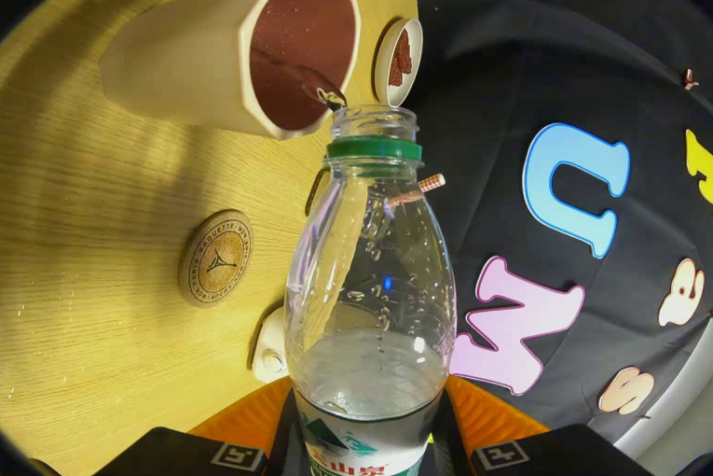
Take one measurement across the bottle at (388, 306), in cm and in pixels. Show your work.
True span ≈ 5.4 cm
Opposite edges: (286, 306), (455, 306)
Apparent span = 455 − 286 = 169 px
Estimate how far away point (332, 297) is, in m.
0.087
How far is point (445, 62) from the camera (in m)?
0.641
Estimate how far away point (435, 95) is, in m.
0.641
